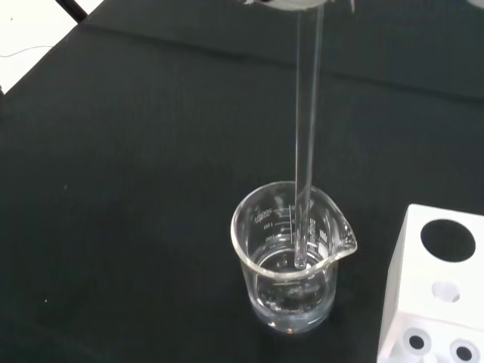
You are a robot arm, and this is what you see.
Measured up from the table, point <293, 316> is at 2.9 cm.
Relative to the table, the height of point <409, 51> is 0.0 cm.
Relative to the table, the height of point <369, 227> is 0.0 cm.
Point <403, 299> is 8.4 cm above the table.
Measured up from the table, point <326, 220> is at 8.1 cm.
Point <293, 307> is 4.3 cm above the table.
